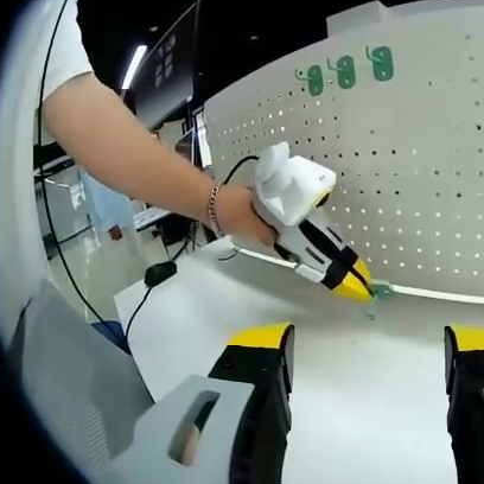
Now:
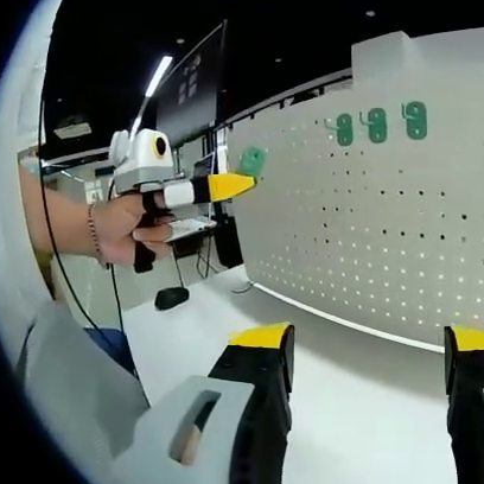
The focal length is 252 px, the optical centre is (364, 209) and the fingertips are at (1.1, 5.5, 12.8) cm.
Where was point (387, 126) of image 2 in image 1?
[355, 71]
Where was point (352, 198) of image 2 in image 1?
[326, 145]
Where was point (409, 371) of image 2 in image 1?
[399, 317]
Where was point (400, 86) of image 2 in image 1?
[366, 34]
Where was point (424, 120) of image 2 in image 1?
[390, 62]
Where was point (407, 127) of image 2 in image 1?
[374, 69]
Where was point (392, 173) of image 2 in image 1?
[362, 116]
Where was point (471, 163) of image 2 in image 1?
[438, 100]
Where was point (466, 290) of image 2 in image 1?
[444, 244]
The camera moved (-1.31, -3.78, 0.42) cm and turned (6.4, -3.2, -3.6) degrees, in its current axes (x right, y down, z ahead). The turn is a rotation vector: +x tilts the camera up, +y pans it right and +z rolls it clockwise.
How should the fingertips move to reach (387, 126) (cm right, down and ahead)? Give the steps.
Match in image 1: (355, 71)
Lens distortion: too large to triangulate
Depth ≈ 29.5 cm
Right of the camera ≈ 2.8 cm
Down from the camera ≈ -10.2 cm
From the fingertips = (right, down, depth) - fingertips = (2.8, -10.2, 29.5) - (1.1, 5.5, 12.8) = (1.7, -15.7, 16.7) cm
Is that point where the fingertips would close? no
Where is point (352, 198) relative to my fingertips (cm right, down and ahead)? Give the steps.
Match in image 1: (326, 145)
Lens distortion: too large to triangulate
Depth ≈ 34.4 cm
Right of the camera = (x - centre x) × depth / focal length = (352 - 364) × 34.4 / 252 = -1.6 cm
Down from the camera = (y - centre y) × depth / focal length = (198 - 209) × 34.4 / 252 = -1.5 cm
From the fingertips = (right, down, depth) - fingertips = (-1.6, -1.5, 34.4) - (1.1, 5.5, 12.8) = (-2.7, -7.0, 21.6) cm
Is that point where the fingertips would close? no
